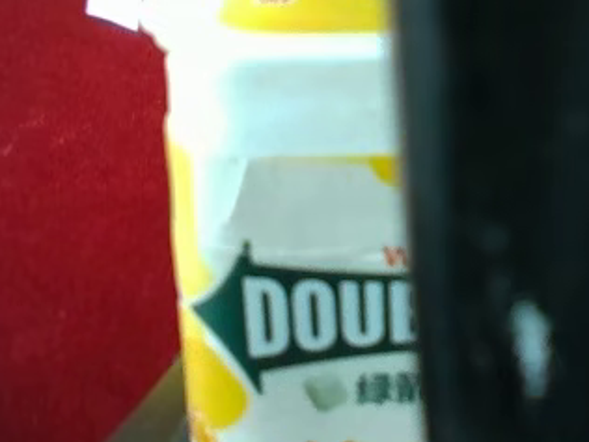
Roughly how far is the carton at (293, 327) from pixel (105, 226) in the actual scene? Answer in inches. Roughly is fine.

Around 14 in.

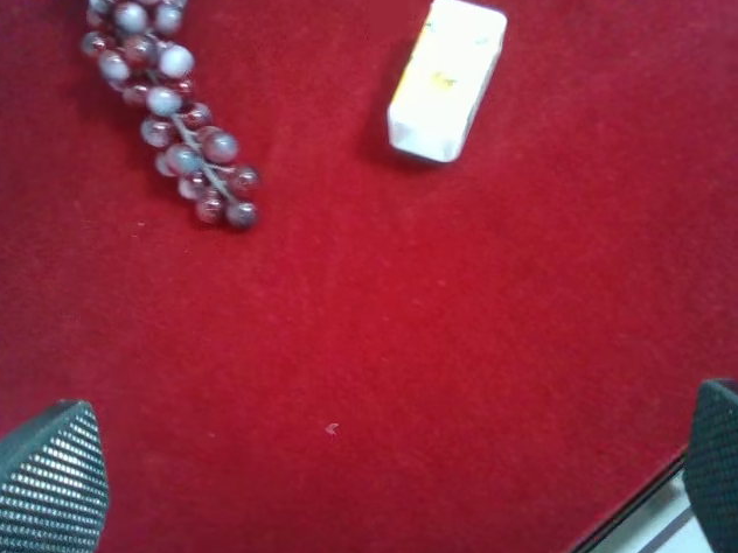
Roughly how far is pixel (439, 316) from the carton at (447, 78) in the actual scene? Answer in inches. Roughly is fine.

Around 5 in.

